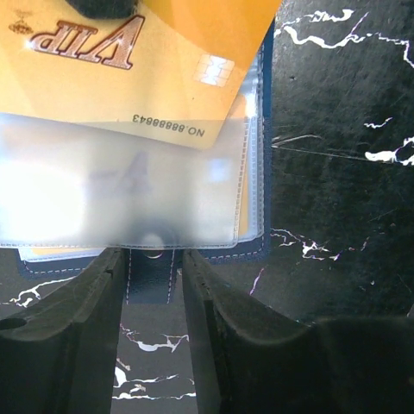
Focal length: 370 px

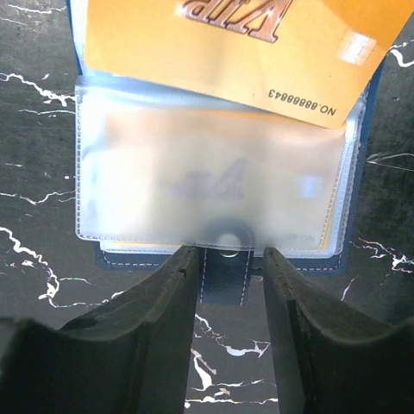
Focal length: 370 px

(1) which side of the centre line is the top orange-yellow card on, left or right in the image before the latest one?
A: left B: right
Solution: A
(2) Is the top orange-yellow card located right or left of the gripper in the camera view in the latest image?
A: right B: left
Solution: A
